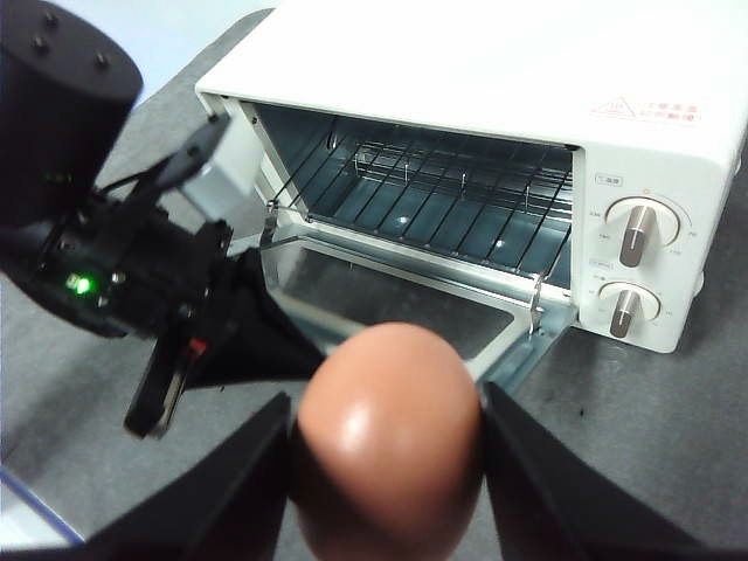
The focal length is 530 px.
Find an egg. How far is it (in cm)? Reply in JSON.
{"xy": [386, 438], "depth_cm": 9.6}
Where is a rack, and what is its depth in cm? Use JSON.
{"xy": [476, 199], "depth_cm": 52.3}
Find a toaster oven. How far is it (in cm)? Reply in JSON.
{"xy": [497, 175], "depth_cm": 52.8}
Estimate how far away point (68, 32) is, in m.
0.203
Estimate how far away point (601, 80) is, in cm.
28.4
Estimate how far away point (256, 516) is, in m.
0.092
